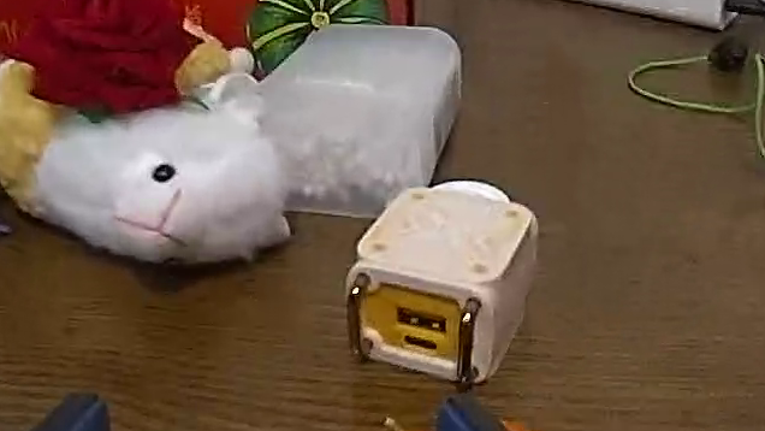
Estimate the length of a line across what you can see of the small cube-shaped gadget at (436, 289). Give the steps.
True span ≈ 5.6 cm
Endpoints: (413, 370), (468, 181)
Apparent span = √((468 - 413)² + (370 - 181)²) = 197 px
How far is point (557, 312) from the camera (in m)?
0.253
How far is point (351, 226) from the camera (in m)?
0.303
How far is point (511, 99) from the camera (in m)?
0.382
